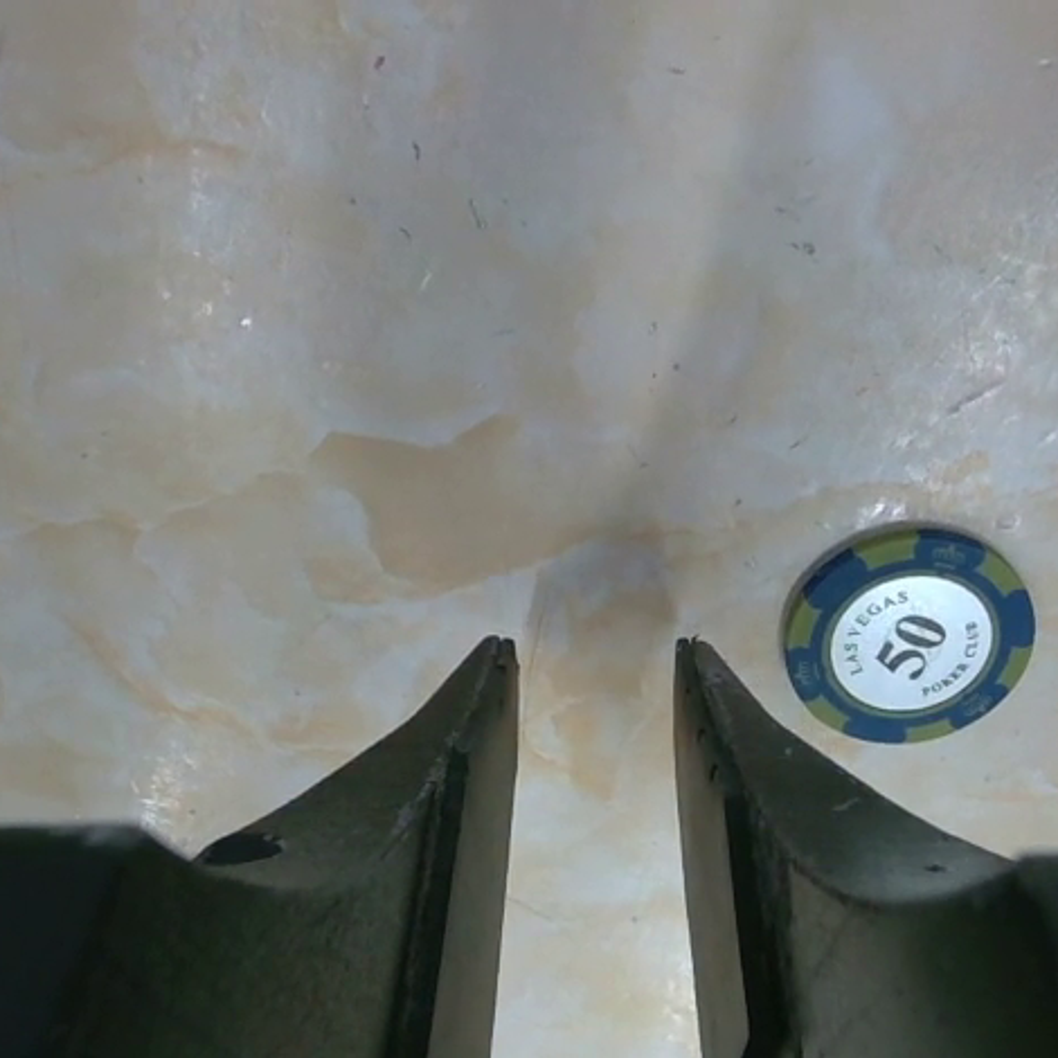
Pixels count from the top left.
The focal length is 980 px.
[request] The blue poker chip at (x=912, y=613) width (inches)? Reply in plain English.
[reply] Something like 1.6 in.
